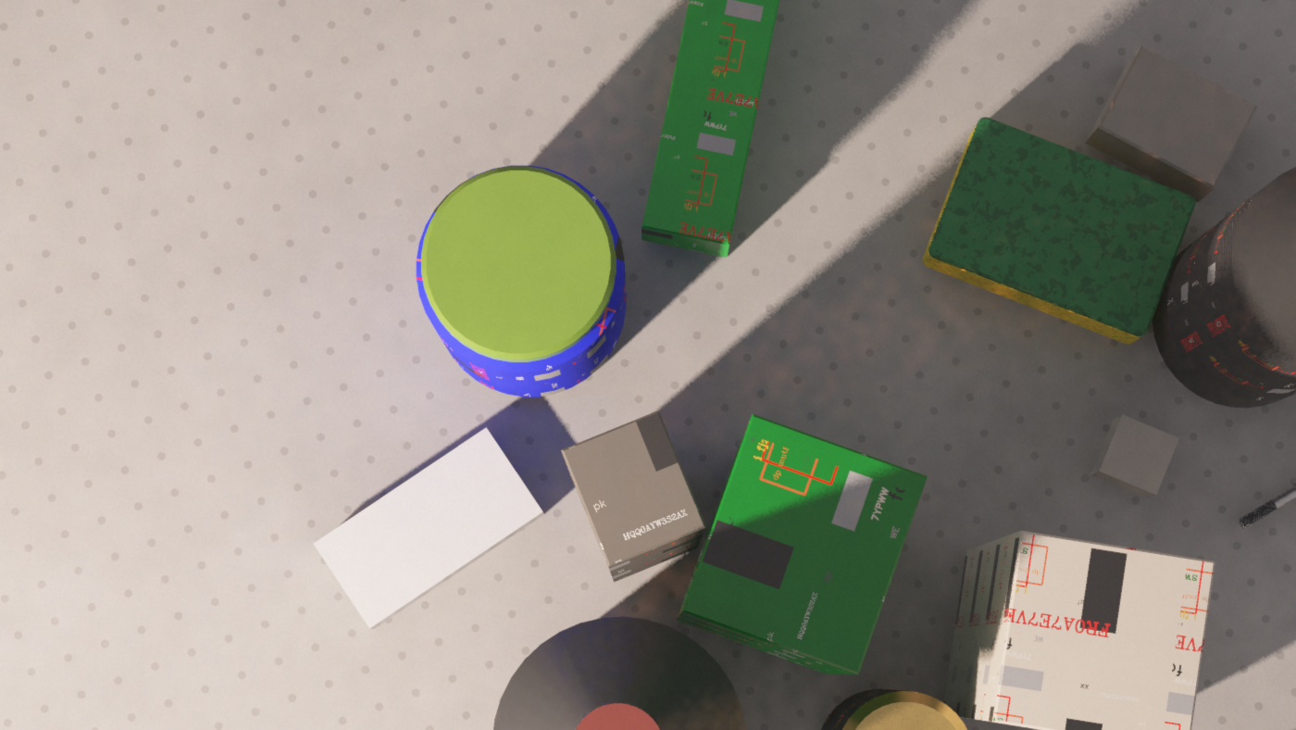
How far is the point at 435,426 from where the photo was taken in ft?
4.375

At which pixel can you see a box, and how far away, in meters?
[802, 547], 1.124 meters

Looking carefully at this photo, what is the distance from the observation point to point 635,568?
4.136ft

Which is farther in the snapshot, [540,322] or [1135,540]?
[1135,540]

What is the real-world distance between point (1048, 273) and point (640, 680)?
332mm

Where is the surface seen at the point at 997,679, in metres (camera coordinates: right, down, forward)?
(0.125, 0.113, 1.135)

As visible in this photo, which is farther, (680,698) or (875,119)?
(875,119)

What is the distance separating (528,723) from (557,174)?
238 millimetres

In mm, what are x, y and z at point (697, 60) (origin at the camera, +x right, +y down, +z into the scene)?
(20, -125, 1307)

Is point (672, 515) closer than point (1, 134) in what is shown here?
Yes

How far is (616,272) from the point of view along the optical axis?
1.219m

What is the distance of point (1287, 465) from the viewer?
1332 mm

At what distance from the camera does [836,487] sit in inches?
44.32

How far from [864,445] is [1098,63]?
0.191 meters

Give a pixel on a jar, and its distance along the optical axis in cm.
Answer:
[523,280], 120.2 cm

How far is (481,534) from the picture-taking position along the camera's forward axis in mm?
1307

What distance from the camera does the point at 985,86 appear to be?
4.421 ft

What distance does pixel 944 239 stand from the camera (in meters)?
1.304

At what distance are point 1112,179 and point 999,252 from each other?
56 mm
